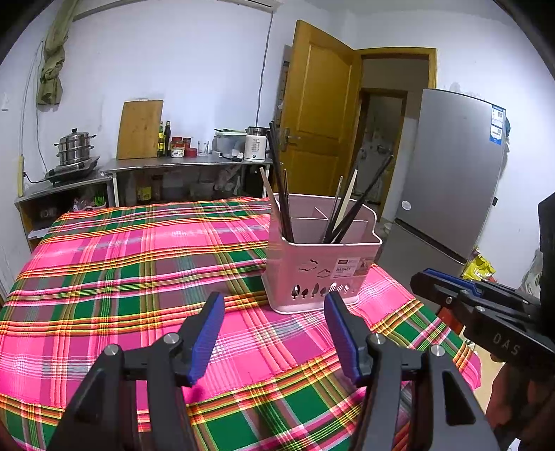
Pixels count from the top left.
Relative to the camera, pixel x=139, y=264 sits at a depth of 309 mm.
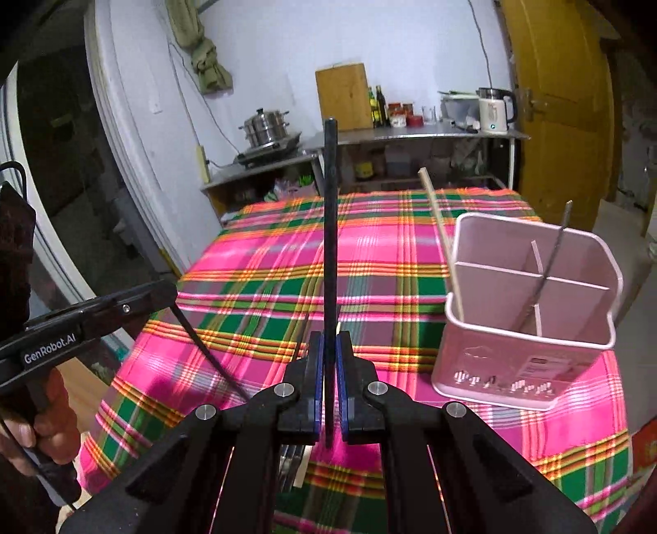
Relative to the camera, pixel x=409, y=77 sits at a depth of 1104 mm.
